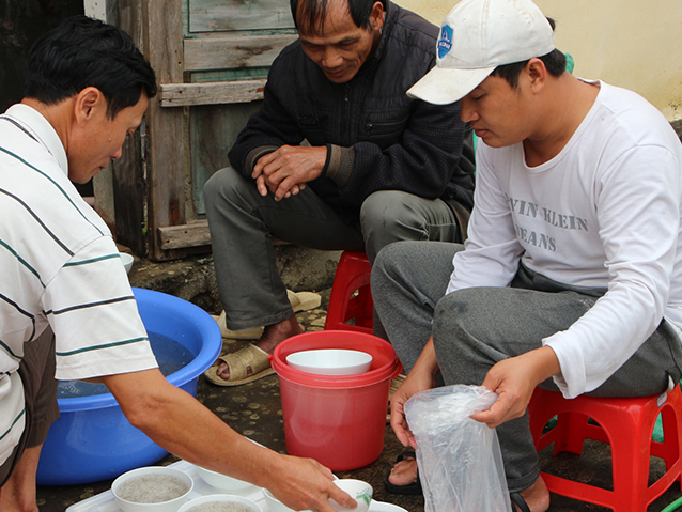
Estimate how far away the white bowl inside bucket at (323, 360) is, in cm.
241.0
